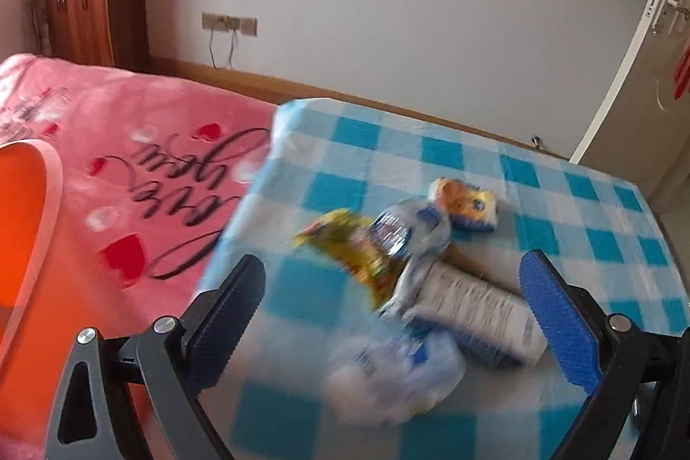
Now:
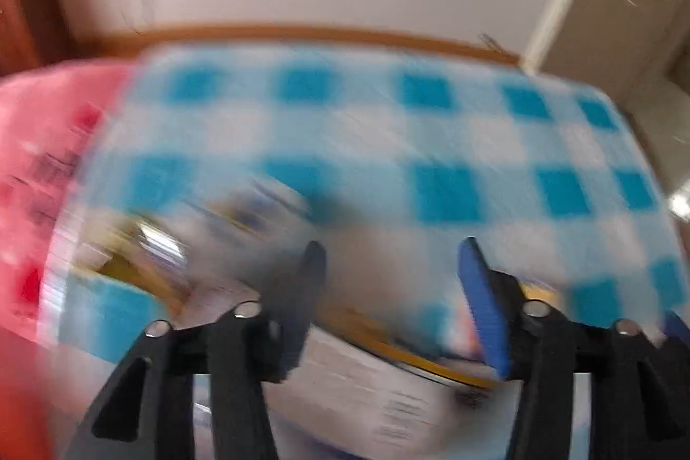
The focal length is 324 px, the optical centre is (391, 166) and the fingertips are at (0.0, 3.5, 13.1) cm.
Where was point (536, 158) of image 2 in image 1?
[588, 221]
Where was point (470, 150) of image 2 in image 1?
[546, 209]
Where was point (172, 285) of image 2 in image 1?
[388, 262]
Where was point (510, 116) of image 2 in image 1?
[571, 191]
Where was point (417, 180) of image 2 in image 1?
[515, 223]
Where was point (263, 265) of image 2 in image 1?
[441, 254]
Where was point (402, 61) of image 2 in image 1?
[500, 144]
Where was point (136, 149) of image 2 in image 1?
[307, 165]
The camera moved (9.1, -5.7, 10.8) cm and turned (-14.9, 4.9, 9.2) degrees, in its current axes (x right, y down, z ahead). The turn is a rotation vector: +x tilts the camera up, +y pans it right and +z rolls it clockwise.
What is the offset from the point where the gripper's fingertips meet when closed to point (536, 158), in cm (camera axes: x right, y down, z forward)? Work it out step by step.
Match in image 1: (588, 221)
Lens distortion: too large to triangulate
Depth ≈ 27.3 cm
Right of the camera ≈ 13.1 cm
Down from the camera ≈ -0.7 cm
From the fingertips = (right, down, depth) - fingertips = (13.1, -0.7, 27.3) - (0.0, 3.5, 13.1) = (13.1, -4.2, 14.2) cm
Between the fingers? no
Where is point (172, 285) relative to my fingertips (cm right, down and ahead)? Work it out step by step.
Match in image 1: (388, 262)
Lens distortion: too large to triangulate
Depth ≈ 13.6 cm
Right of the camera ≈ -11.8 cm
Down from the camera ≈ 6.4 cm
From the fingertips = (right, down, depth) - fingertips = (-11.8, 6.4, 13.6) - (0.0, 3.5, 13.1) = (-11.8, 2.9, 0.5) cm
Between the fingers? no
